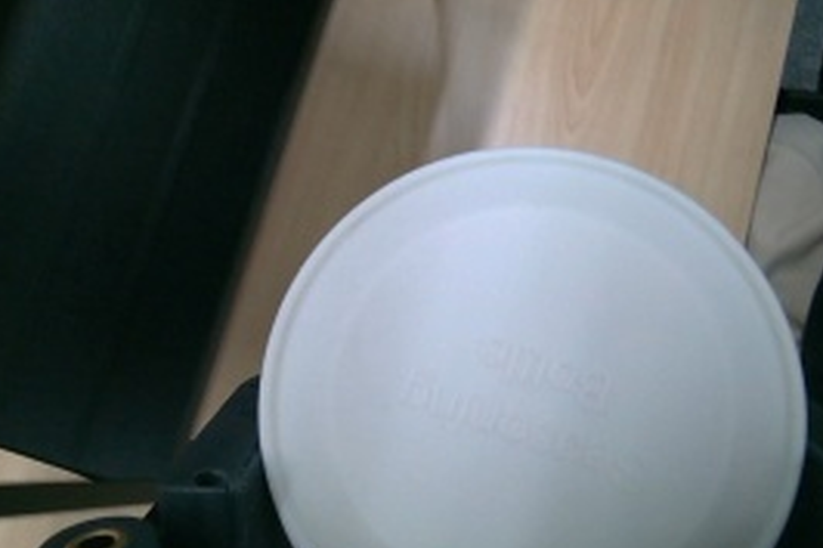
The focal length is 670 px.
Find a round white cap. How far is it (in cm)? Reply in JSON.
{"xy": [533, 413], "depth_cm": 8.2}
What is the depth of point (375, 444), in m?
0.08
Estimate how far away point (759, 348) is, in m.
0.08
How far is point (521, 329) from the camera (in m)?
0.08
